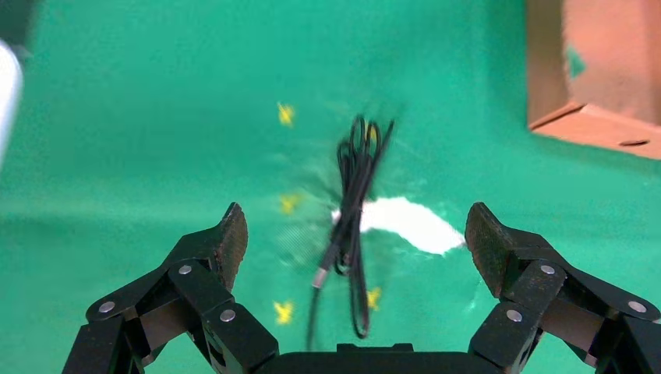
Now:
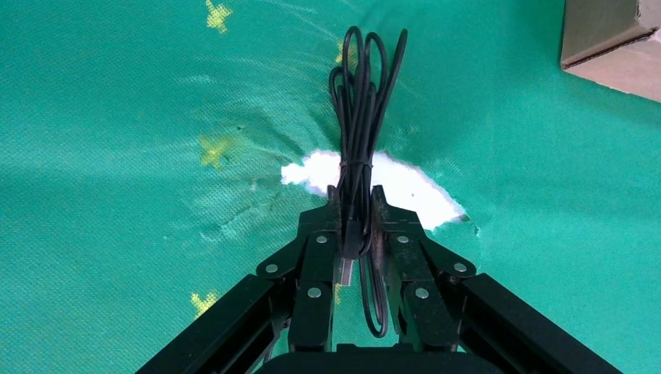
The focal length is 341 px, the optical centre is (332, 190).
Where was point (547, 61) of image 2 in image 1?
[517, 126]
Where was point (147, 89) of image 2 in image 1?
[244, 165]
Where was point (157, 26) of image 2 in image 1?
[249, 125]
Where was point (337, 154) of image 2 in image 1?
[370, 202]
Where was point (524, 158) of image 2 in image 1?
[508, 198]
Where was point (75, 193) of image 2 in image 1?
hidden
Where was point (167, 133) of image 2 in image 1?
[258, 193]
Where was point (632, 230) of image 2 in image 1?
[602, 249]
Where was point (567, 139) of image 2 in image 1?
[540, 182]
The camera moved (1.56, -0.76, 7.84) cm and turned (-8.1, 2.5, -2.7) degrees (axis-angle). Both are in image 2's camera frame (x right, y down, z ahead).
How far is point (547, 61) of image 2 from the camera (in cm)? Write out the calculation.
In image 1: (517, 126)
Lens distortion: small
Corrected for the turn = (517, 126) rotated by (8.1, -2.5, 2.7) degrees = (508, 85)
Parallax in x = 508 - 547 = -39 px
Pixels from centre = 508 - 332 = 176 px
Depth = (focal length · move right - pixels from centre · move ahead) / parallax = (341 · 1.56 - 176 · 7.84) / (-39) = (531.96 - 1379.84) / (-39) = -847.88 / (-39) = 21.7 cm
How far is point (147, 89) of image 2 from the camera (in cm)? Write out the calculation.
In image 1: (244, 165)
Lens distortion: small
Corrected for the turn = (244, 165) rotated by (8.1, -2.5, 2.7) degrees = (228, 110)
Parallax in x = 228 - 147 = 81 px
Pixels from centre = 228 - 332 = -104 px
Depth = (focal length · move right - pixels from centre · move ahead) / parallax = (341 · 1.56 - (-104) · 7.84) / 81 = (531.96 - (-815.36)) / 81 = 1347.32 / 81 = 16.6 cm
